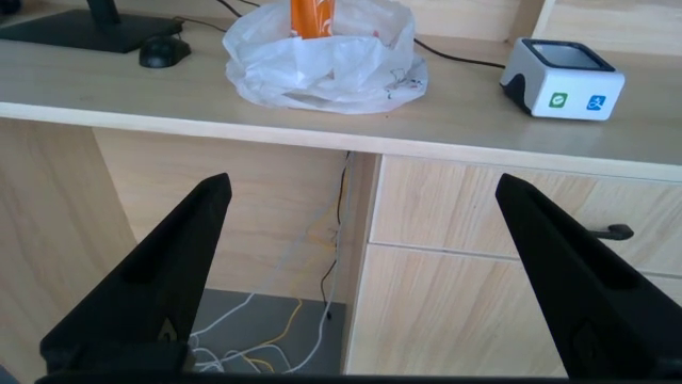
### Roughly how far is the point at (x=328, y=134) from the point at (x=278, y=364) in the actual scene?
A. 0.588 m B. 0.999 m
B

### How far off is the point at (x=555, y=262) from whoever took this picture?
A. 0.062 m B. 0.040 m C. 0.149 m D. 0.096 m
D

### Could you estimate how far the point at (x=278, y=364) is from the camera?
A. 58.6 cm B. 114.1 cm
B

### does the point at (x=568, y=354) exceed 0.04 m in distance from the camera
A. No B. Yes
B

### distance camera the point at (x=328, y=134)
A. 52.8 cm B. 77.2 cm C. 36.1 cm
C

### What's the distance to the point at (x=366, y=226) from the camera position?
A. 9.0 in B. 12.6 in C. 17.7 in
C

